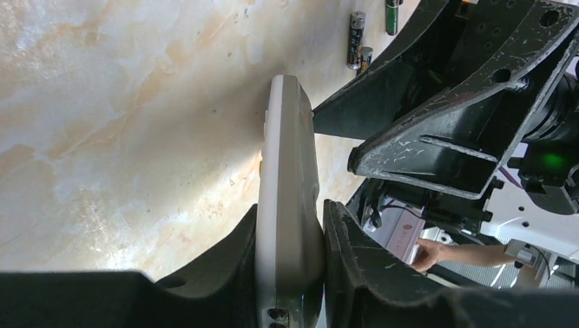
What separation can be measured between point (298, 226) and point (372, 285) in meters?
0.039

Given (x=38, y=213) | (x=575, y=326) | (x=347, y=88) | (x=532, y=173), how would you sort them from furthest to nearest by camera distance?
(x=532, y=173) > (x=347, y=88) > (x=38, y=213) > (x=575, y=326)

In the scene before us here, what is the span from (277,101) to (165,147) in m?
0.053

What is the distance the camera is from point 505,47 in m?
0.176

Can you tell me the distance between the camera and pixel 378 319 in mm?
58

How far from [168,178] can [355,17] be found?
17.3 cm

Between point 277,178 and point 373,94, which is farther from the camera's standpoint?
point 373,94

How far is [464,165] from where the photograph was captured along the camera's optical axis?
0.202m

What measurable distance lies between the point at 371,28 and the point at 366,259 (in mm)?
256

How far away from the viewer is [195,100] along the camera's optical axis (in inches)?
6.20

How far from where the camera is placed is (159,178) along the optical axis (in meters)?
0.156

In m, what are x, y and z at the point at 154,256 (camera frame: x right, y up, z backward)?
(-0.062, -0.042, -0.173)

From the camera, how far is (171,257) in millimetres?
184

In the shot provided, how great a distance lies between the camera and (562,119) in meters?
0.236

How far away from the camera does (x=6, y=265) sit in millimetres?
113

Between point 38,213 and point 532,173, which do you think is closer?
point 38,213

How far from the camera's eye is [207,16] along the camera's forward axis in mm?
145

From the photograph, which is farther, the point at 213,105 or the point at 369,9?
the point at 369,9

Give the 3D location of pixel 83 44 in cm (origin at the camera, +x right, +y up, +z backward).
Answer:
(-5.9, 3.4, -10.9)

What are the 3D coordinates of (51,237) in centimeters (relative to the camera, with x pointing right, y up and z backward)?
(-7.7, -2.4, -12.3)

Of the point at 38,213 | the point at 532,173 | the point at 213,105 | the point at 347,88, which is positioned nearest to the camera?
the point at 38,213

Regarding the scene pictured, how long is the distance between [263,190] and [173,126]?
5.2cm

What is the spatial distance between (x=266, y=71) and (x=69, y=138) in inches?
4.11
